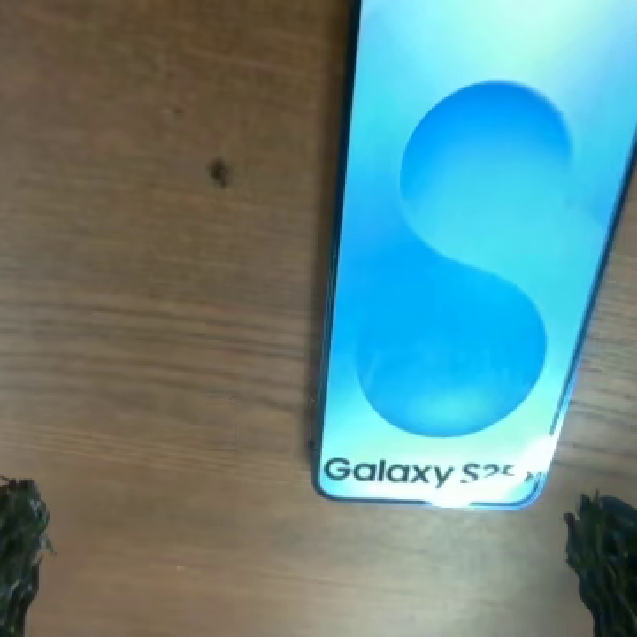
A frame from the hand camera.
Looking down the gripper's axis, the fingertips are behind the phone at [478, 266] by 7.8 centimeters.
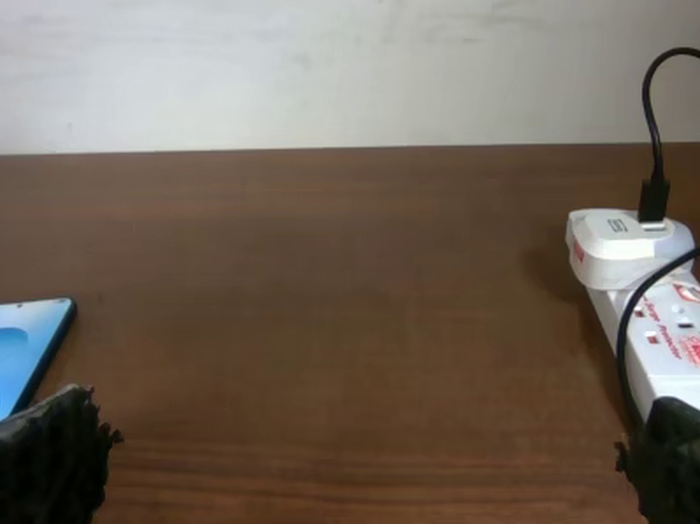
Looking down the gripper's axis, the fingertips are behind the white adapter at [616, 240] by 23.7 centimeters.
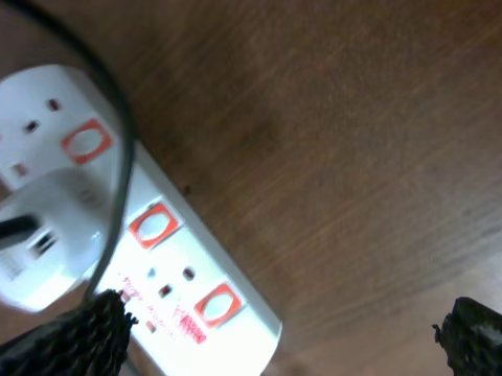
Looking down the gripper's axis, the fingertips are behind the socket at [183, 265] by 7.3 centimeters.
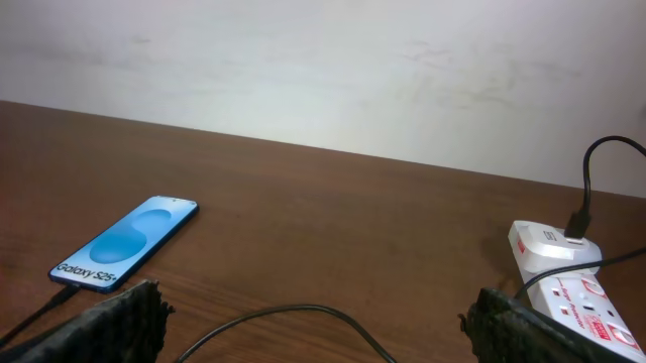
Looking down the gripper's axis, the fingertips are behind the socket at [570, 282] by 17.7 centimeters.
